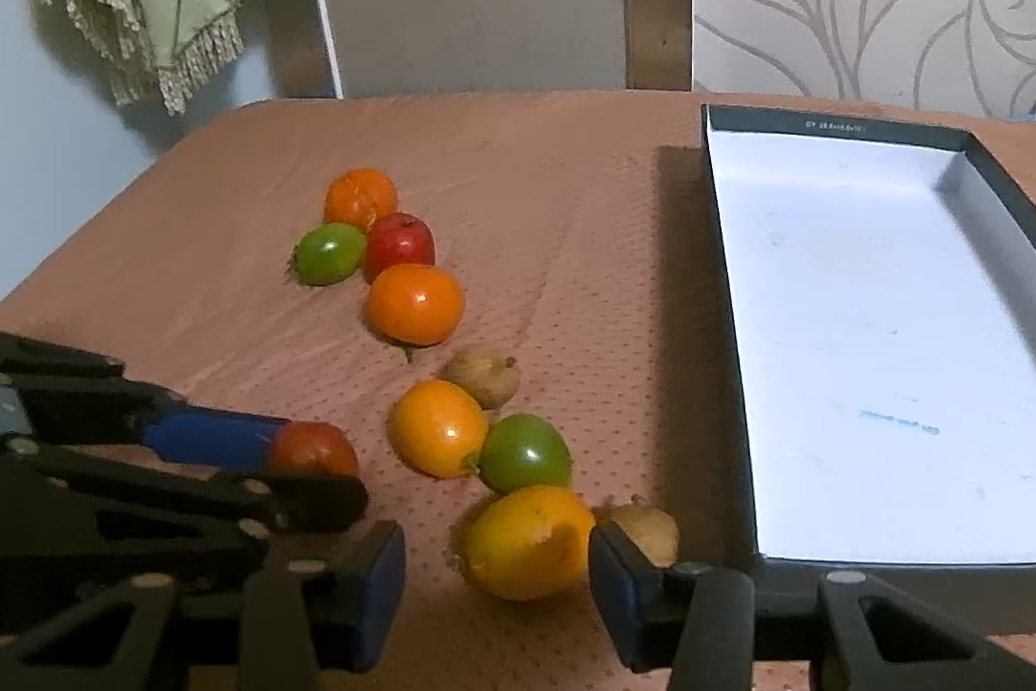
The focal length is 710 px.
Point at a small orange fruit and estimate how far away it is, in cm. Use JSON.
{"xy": [416, 304], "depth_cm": 28.1}
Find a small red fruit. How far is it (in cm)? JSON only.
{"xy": [399, 240], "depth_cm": 32.0}
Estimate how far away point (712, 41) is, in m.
0.59
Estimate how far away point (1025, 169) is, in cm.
39.8
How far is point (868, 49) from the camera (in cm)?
55.7
